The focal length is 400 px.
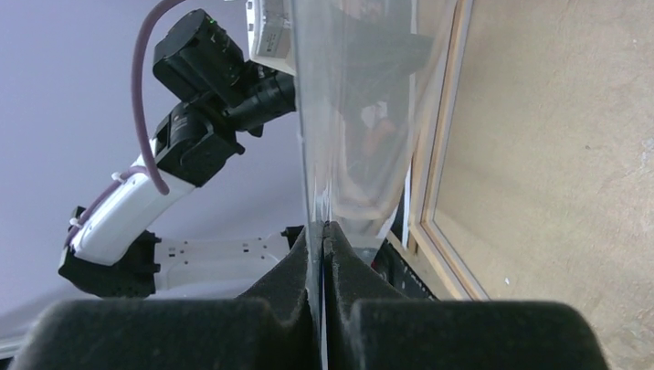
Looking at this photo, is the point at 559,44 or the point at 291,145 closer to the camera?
the point at 559,44

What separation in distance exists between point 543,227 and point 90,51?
0.786 meters

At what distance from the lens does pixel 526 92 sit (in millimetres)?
271

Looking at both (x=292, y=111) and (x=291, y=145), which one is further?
(x=291, y=145)

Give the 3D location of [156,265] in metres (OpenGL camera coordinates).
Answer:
(-0.235, -0.111, -0.543)

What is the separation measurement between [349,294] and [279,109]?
1.048ft

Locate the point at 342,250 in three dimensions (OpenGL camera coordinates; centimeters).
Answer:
(0.4, -1.8, -10.8)

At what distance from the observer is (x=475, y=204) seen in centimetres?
35.3

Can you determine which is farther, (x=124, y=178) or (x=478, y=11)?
(x=124, y=178)

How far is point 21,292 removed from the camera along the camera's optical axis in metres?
0.846

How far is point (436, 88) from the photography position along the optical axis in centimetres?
38.1

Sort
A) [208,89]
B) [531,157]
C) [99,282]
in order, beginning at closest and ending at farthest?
1. [531,157]
2. [208,89]
3. [99,282]

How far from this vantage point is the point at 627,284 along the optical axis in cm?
21.6

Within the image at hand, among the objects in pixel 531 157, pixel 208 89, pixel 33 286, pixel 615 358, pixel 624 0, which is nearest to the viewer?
pixel 624 0

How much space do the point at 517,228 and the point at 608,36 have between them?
5.79 inches

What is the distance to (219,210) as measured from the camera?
89.6 centimetres

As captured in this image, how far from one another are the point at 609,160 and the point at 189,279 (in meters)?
0.520

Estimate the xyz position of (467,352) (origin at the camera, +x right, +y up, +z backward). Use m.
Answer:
(0.011, -0.013, -0.031)

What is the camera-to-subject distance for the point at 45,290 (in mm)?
858

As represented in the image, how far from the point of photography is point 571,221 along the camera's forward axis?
0.249m

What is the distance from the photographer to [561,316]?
0.109 ft

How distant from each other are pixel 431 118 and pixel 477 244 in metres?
0.130

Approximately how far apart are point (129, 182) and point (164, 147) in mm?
56
